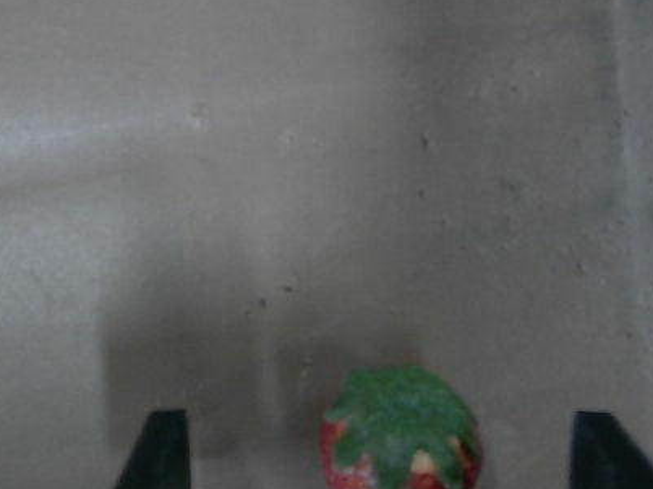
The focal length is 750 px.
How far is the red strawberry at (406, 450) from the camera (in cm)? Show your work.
True size ≈ 2.8 cm
Endpoints: (321, 450), (482, 450)
Apparent size = 482 - 321 = 161 px
Distance = focal length × true size / apparent size = 750 × 2.8 / 161 = 13.0 cm
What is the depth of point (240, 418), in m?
0.149
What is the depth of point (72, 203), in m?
0.141
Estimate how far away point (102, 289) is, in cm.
14.4
